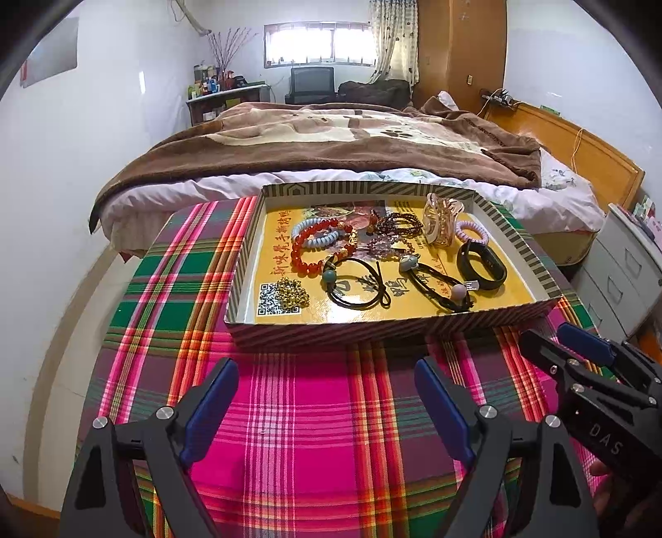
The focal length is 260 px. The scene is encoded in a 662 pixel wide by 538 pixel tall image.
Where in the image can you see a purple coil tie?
(471, 232)

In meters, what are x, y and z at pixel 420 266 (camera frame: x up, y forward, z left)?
(0.024, 0.251, -0.095)

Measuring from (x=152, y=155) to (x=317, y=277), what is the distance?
2.350ft

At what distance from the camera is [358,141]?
2.392 feet

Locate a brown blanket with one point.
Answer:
[331,137]

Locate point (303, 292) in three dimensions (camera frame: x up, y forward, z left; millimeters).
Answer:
(-2, 229, 22)

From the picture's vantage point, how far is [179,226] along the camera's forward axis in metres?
0.320

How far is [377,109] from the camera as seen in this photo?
148.1cm

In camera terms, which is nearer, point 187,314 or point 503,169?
point 187,314

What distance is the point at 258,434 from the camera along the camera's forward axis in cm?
14.6

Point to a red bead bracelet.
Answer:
(304, 255)

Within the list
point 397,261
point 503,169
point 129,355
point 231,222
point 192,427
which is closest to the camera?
point 192,427

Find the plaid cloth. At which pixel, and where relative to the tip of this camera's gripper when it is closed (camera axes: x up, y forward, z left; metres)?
(298,414), offset (-0.050, 0.027, 0.020)

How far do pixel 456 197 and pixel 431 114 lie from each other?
1.718m

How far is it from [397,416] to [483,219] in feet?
1.038

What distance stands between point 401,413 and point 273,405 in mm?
89

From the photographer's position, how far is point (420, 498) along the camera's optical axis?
0.114 metres

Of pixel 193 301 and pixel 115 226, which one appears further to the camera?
pixel 115 226

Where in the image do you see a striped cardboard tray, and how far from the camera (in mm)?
(389,327), 176 mm

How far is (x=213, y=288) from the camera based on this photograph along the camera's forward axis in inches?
9.31

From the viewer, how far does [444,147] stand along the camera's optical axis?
0.806 metres

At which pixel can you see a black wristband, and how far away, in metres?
(482, 265), 0.259 metres

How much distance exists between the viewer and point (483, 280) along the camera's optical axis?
0.224 metres
